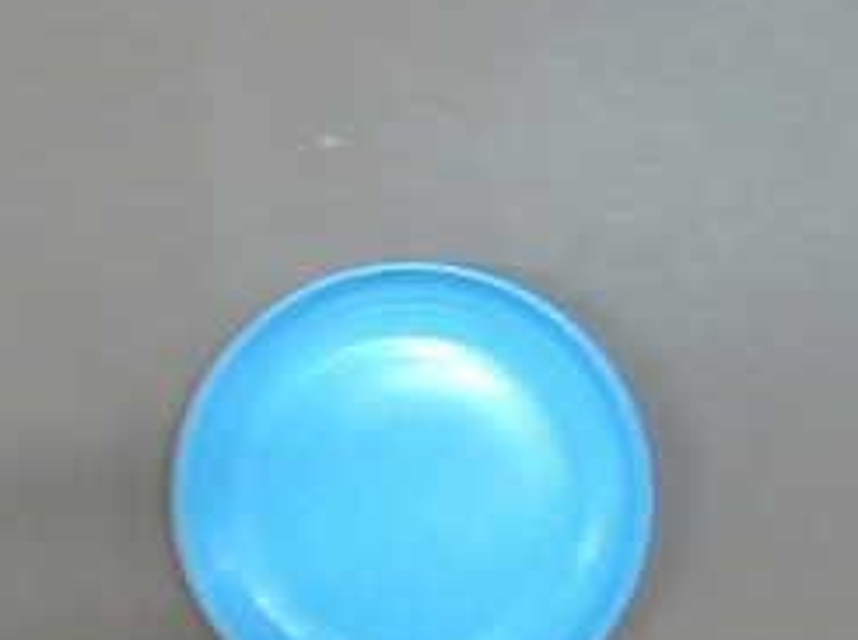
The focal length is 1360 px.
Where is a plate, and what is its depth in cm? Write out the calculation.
Location: (411, 498)
Edge pixels: (169, 496), (653, 496)
Size in pixels = 653 - 169 = 484 px
Real size: about 19.9 cm
Distance from the camera = focal length * real size / size in pixels = 1360 * 19.9 / 484 = 55.9 cm
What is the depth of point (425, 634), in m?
0.58
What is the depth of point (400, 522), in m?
0.57
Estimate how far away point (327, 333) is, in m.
0.56
